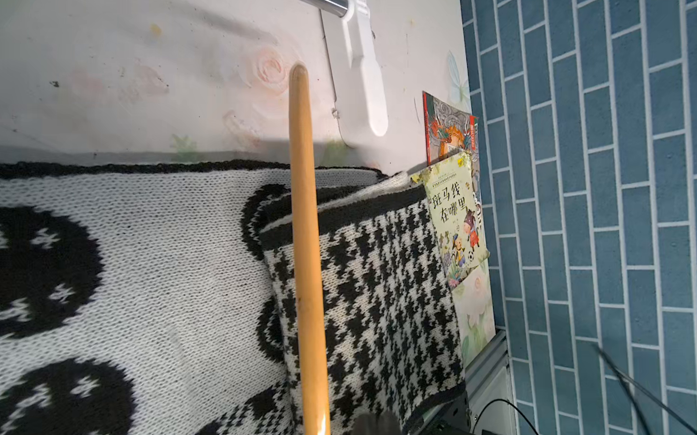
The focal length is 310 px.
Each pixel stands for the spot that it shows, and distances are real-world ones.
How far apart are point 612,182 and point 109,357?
0.657 m

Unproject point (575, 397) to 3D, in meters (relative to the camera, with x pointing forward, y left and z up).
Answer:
(0.552, -0.443, -0.328)

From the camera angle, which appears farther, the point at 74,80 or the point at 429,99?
the point at 429,99

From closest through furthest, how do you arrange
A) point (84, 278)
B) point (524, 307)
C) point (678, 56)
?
1. point (84, 278)
2. point (678, 56)
3. point (524, 307)

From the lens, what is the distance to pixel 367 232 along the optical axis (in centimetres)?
28.7

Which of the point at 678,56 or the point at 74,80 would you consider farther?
the point at 678,56

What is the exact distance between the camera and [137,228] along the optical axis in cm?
19.8

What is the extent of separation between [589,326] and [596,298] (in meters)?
0.053

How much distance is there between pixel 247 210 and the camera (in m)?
0.243

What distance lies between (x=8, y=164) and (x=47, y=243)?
0.155 ft

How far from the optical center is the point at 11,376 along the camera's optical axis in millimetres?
157

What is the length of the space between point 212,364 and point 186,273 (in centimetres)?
6.1

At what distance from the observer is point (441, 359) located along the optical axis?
344 mm

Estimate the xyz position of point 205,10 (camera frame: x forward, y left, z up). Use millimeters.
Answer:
(261, 107, 147)

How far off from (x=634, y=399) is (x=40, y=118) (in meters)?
0.808

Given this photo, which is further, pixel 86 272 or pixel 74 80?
pixel 74 80

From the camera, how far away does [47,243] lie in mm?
171

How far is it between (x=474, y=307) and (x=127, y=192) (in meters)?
0.529

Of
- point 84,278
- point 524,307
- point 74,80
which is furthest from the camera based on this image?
point 524,307

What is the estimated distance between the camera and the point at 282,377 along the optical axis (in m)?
0.250

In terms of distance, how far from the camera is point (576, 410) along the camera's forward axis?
1.814 feet

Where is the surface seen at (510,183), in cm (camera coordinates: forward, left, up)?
(60.3, -32.5, 6.2)

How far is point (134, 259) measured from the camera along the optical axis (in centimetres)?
19.5
